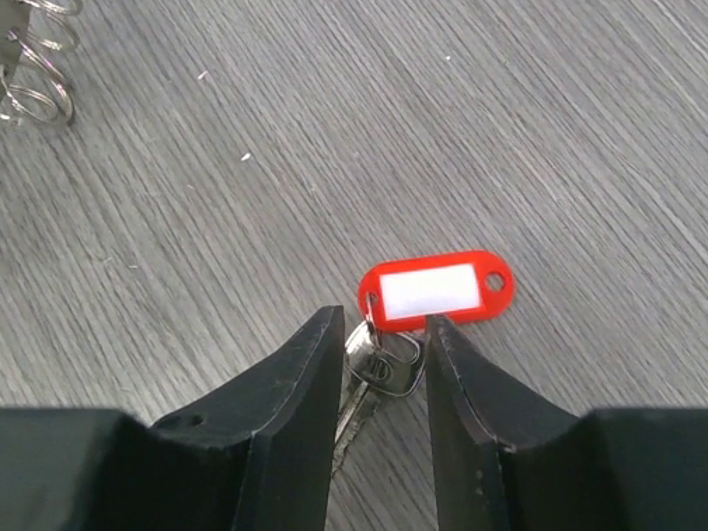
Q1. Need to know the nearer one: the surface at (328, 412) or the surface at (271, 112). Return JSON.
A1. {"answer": "surface at (328, 412)"}

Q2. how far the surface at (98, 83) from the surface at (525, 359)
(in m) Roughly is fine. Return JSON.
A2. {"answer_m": 0.17}

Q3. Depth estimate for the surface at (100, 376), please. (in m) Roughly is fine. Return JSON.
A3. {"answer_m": 0.17}

